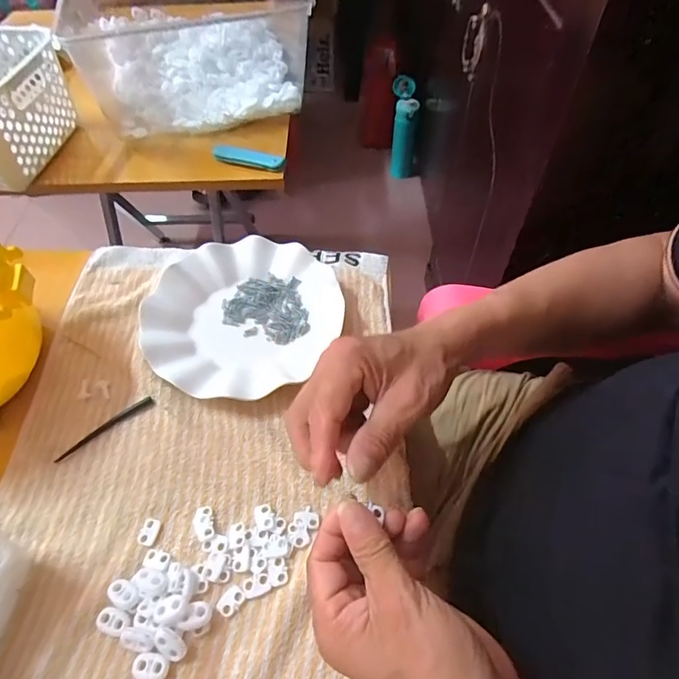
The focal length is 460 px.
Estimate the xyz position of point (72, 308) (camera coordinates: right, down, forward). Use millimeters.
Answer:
(-267, -30, 447)

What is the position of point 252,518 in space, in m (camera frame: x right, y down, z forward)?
(-0.064, 0.131, 0.327)

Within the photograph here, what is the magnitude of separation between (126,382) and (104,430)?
0.047 m

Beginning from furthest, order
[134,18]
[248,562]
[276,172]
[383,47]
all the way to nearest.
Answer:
[383,47]
[134,18]
[276,172]
[248,562]

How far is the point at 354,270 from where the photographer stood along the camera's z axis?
474 millimetres

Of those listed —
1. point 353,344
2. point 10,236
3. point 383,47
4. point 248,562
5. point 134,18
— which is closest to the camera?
point 353,344

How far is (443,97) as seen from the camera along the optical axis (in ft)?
3.986

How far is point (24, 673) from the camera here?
10.95 inches

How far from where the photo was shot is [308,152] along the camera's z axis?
1.476 meters

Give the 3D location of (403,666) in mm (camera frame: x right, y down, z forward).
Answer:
(30, 156, 212)

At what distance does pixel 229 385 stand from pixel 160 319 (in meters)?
0.102

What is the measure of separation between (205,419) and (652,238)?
0.395m

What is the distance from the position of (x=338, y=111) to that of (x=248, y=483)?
1433 millimetres

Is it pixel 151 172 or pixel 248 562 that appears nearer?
pixel 248 562

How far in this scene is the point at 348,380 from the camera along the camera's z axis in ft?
0.890

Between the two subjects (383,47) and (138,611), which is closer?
(138,611)

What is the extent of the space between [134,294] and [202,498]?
0.757ft

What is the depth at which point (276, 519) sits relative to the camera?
0.326 m

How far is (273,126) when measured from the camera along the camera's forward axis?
2.168 feet

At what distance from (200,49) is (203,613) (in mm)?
752

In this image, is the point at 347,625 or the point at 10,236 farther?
the point at 10,236

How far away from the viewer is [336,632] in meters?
0.235

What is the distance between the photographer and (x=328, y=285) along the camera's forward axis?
43.8 centimetres
